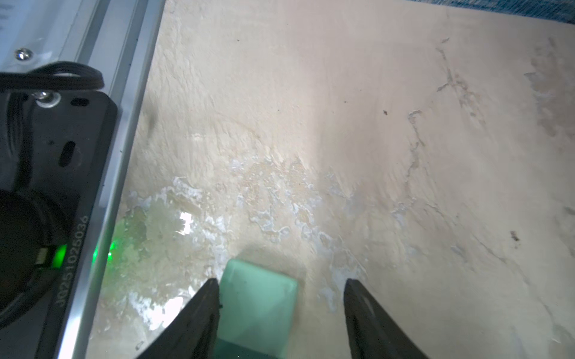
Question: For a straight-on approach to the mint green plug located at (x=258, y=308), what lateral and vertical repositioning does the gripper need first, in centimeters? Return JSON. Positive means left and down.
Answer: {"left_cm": 1.3, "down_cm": 1.1}

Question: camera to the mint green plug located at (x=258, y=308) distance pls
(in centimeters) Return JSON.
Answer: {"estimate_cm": 10.0}

